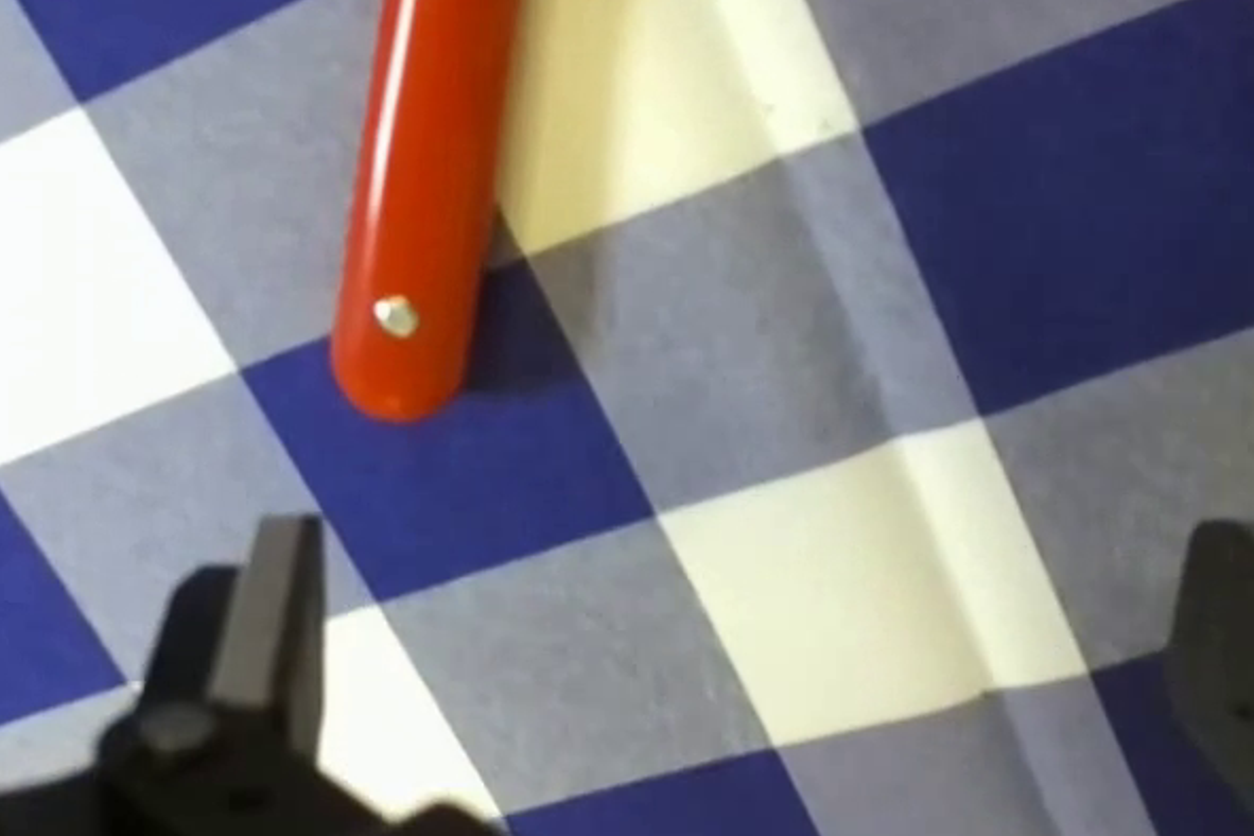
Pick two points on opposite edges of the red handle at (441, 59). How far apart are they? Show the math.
True size ≈ 1.6 cm
Edge pixels: (375, 49), (507, 69)
Size in the image = √((507 − 375)² + (69 − 49)²) = 134 px
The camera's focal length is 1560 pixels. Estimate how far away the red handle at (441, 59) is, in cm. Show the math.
Depth = focal length × true size ÷ size in the image = 1560 × 1.6 ÷ 134 = 18.6 cm
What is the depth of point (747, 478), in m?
0.213
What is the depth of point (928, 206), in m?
0.192
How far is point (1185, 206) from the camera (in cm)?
18.6
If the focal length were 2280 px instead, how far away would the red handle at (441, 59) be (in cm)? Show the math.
Depth = focal length × true size ÷ size in the image = 2280 × 1.6 ÷ 134 = 27.2 cm
